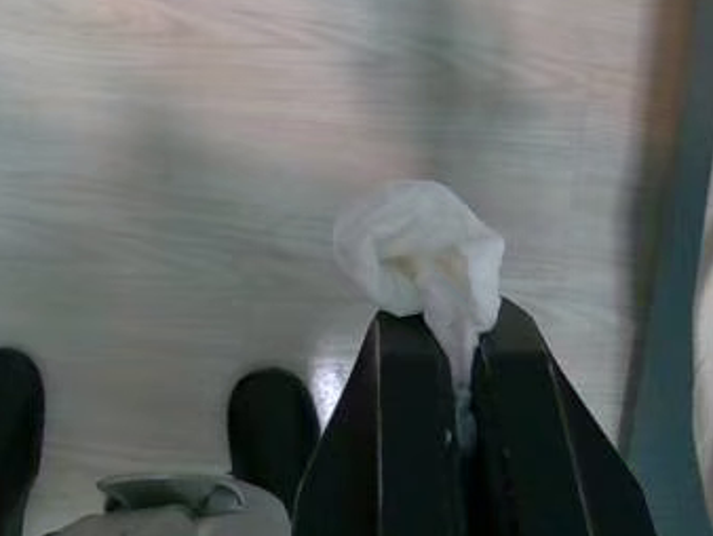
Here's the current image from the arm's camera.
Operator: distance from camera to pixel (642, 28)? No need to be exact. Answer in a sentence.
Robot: Pixel (642, 28) appears at a camera distance of 27 inches.
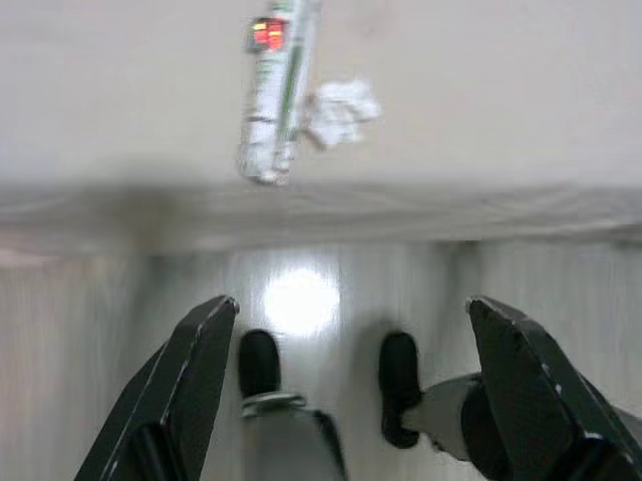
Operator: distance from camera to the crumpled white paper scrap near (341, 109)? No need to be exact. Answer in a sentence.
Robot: The crumpled white paper scrap near (341, 109) appears at a camera distance of 11 inches.
